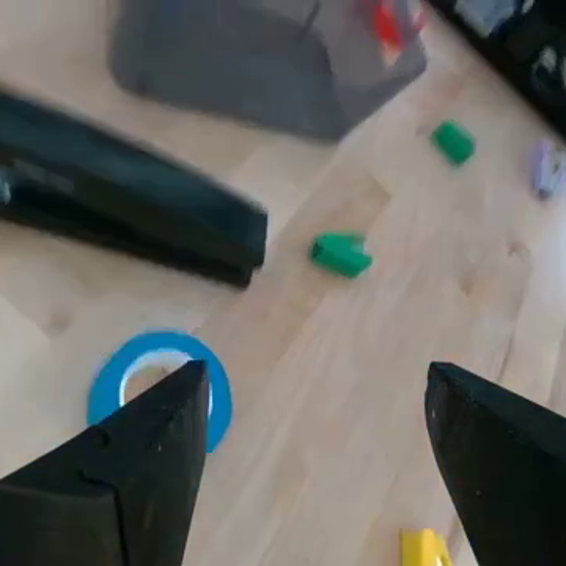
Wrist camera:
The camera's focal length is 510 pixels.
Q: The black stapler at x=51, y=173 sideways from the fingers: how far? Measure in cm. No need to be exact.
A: About 10 cm to the left.
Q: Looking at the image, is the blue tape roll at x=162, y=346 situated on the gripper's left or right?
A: Looks like left.
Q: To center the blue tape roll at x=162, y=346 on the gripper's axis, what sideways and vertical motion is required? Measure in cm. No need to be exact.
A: You'd move 6 cm to the left and 5 cm down.
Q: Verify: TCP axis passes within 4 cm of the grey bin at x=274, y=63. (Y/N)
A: N
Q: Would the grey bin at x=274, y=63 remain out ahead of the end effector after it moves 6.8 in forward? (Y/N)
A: Y
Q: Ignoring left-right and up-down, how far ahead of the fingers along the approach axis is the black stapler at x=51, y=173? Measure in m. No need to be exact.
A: Estimated 0.12 m.
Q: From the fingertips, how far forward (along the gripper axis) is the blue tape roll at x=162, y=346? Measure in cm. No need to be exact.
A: Still 11 cm.
